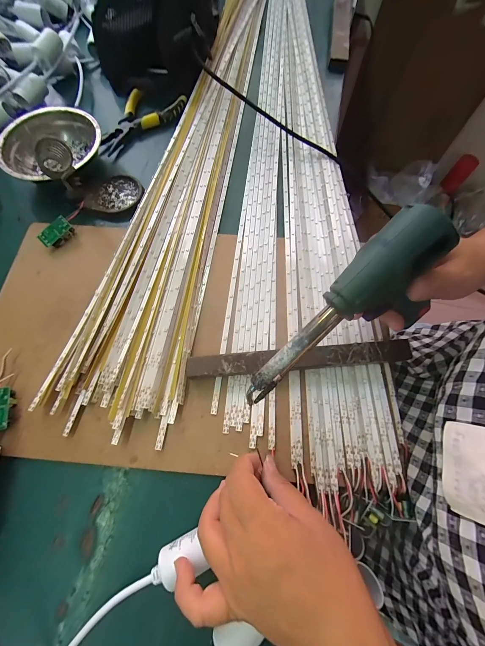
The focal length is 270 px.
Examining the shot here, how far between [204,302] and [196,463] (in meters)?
0.16

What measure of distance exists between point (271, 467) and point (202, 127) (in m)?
0.43

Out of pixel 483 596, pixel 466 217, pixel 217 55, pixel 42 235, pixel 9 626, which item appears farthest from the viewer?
pixel 466 217

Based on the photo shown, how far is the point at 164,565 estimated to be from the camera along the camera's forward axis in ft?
0.66

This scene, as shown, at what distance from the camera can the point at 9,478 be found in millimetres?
242

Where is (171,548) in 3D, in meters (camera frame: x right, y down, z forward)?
(-0.055, 0.175, 0.208)

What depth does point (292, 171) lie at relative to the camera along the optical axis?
1.187 ft

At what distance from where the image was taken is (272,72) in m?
0.43

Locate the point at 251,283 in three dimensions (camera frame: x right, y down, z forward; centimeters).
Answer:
(1.1, -4.6, 31.1)

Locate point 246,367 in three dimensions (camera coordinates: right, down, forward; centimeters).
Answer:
(0.4, 4.3, 25.9)

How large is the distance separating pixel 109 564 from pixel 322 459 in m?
0.20

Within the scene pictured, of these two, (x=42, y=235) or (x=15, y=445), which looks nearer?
(x=15, y=445)

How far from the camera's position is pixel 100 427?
0.26 meters

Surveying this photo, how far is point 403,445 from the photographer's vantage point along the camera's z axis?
9.85 inches

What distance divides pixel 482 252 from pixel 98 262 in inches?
14.71

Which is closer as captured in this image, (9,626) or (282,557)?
(282,557)

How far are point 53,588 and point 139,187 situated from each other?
42.1 centimetres

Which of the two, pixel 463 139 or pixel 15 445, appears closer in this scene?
pixel 15 445

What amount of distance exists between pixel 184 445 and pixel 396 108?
1076mm

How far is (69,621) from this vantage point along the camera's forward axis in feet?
0.69

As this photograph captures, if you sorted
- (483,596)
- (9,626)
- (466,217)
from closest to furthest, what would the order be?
(483,596) → (9,626) → (466,217)

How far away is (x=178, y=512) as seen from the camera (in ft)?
0.76

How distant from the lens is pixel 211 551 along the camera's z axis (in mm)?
185
